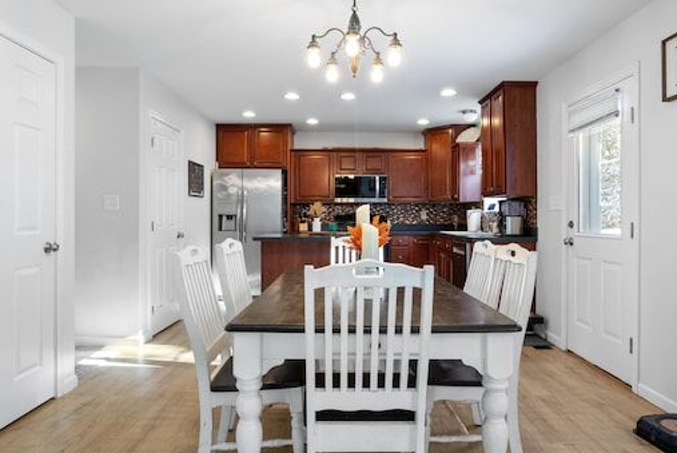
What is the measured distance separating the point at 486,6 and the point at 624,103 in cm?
114

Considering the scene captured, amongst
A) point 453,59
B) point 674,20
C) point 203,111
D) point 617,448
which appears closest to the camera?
point 617,448

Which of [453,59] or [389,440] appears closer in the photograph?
[389,440]

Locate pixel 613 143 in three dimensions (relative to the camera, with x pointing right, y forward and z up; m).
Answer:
(1.93, 3.36, 0.58)

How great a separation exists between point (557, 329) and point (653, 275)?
1395 mm

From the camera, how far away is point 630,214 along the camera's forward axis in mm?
3067

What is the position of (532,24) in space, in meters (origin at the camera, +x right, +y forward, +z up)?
(1.29, 3.21, 1.35)

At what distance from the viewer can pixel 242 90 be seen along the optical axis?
494 centimetres

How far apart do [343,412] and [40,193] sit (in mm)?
2267

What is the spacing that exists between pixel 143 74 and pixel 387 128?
364 cm

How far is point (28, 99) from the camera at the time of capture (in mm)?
2743

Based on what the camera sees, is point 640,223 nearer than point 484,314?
No

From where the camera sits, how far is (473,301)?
6.69ft

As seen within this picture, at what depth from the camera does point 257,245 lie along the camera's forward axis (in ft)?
21.0

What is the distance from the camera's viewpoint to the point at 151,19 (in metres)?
3.21

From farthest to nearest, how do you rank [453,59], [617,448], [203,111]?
[203,111] → [453,59] → [617,448]

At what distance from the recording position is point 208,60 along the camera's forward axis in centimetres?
404

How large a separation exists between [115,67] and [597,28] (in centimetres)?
378

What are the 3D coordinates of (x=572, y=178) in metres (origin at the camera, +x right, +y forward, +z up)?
(1.87, 3.83, 0.38)

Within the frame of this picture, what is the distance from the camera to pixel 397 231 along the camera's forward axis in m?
7.23

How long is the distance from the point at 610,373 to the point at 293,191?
4642 mm

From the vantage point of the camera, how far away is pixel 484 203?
6.29m

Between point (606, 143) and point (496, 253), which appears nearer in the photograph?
point (496, 253)
